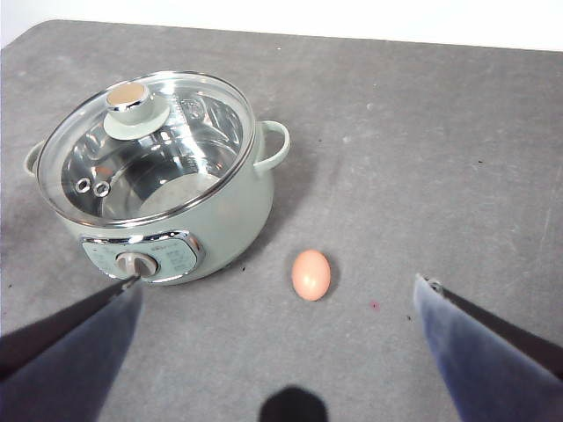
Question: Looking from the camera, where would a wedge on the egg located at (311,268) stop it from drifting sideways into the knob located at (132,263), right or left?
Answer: left

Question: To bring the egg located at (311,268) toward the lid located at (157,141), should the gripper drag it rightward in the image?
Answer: no

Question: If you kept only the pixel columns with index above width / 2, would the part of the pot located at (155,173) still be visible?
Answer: no

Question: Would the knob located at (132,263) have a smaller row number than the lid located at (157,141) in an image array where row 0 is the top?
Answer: no

